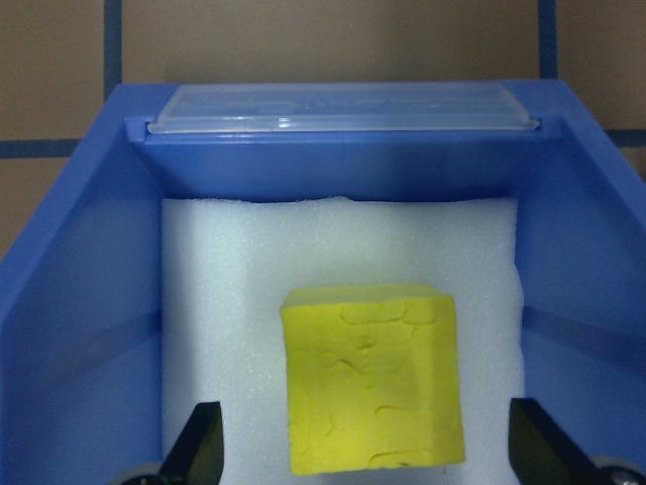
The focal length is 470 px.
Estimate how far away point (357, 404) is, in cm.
16.0
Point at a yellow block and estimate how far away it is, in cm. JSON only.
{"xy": [373, 384], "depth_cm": 16.1}
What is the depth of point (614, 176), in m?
0.160
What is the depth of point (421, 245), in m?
0.222
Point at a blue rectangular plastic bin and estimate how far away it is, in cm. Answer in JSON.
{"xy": [82, 272], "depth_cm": 15.5}
